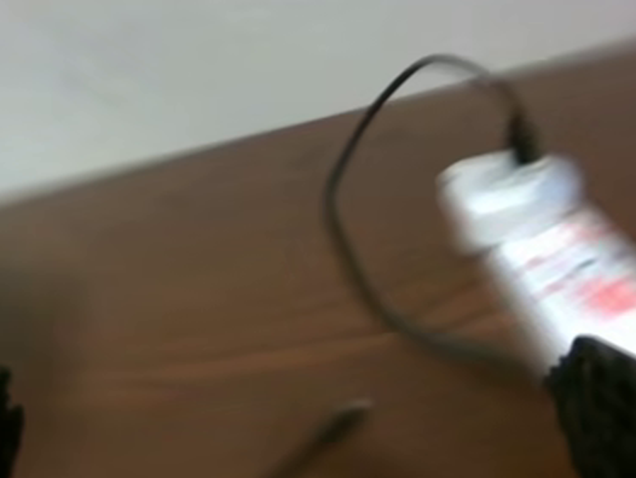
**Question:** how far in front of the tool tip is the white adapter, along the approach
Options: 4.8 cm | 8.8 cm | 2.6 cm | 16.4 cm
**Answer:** 16.4 cm

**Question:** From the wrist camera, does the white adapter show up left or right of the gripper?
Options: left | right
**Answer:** right

